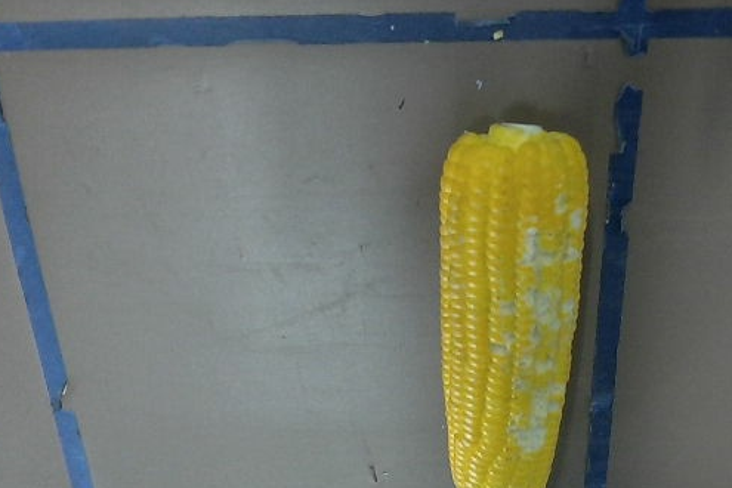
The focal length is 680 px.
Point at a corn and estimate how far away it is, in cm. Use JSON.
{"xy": [512, 200], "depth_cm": 22.5}
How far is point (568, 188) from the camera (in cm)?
23.0
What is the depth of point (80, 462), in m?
0.324
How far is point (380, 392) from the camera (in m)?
0.307
